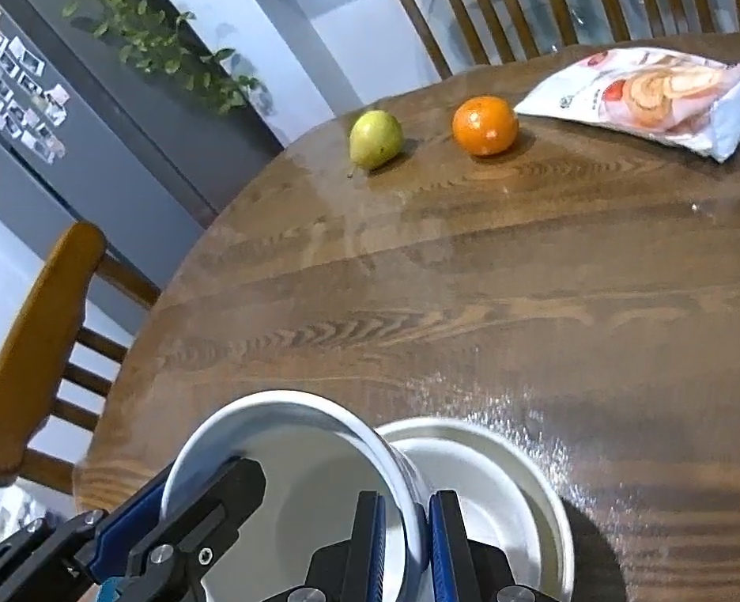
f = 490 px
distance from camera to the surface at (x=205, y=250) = 613 millimeters
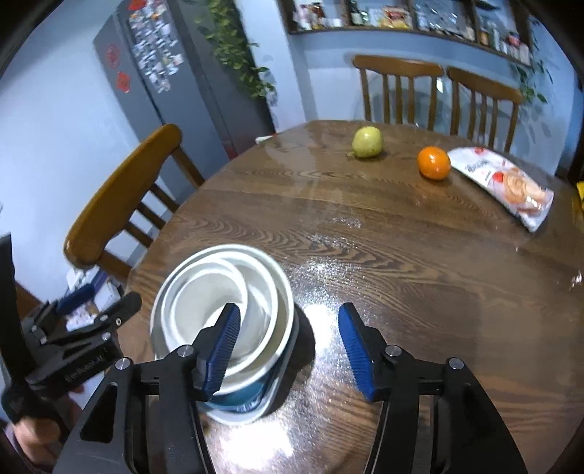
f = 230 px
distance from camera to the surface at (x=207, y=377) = 67 millimeters
